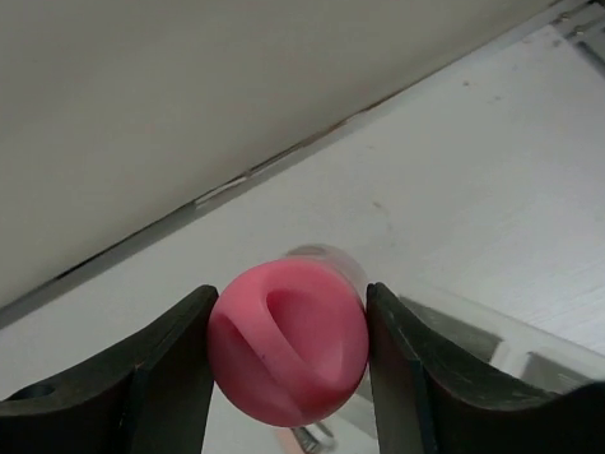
Operator: How far away from the viewer does pixel column 203, row 223 sit? Use cm.
Robot: 66.1
Operator: depth of pixel column 432, row 366
Use cm.
Robot: 8.4
Operator: Find the depth of pixel column 456, row 250. Use cm.
Robot: 48.0
Operator: How far away does pixel column 205, row 123 sit from the point where this was shot? Use cm.
Robot: 60.8
Operator: Tell me how far into the scene pixel column 440, row 203 sits, measured from the camera. Use cm.
Robot: 51.2
